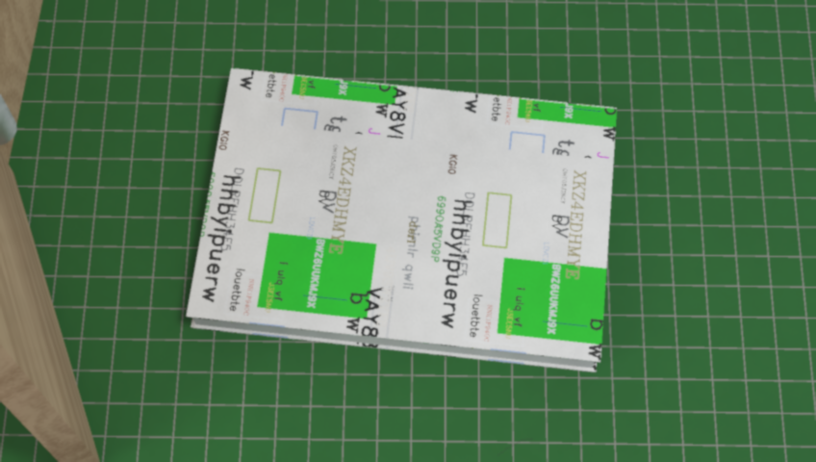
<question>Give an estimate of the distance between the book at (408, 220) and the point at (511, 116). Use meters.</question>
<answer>0.075</answer>
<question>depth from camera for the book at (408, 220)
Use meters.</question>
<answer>0.678</answer>
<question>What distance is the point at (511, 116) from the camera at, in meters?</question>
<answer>0.700</answer>
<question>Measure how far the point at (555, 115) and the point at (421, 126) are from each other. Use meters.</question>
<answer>0.066</answer>
